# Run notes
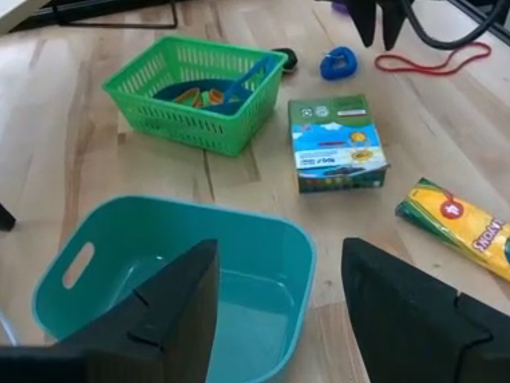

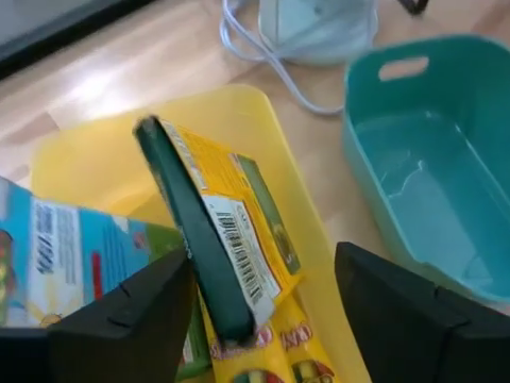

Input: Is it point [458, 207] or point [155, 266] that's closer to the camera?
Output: point [155, 266]
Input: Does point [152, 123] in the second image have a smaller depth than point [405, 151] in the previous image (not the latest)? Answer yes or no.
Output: yes
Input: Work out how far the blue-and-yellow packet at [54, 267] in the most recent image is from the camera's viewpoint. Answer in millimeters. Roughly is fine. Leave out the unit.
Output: 128
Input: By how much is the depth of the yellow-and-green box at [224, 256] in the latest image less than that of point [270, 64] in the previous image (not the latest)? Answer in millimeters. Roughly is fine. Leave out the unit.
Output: 329
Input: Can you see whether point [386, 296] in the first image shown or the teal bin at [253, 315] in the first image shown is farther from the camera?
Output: teal bin at [253, 315] in the first image shown
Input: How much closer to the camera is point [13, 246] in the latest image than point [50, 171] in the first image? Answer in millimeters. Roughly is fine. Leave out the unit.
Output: 297
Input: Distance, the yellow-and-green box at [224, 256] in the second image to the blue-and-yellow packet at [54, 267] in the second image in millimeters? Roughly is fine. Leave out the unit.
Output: 79
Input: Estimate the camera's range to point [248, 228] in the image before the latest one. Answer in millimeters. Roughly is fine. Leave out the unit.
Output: 278
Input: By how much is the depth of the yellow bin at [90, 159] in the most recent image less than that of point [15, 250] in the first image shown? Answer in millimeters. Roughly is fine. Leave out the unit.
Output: 102
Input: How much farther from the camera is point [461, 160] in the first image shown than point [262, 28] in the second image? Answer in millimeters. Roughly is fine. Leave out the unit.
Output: 86
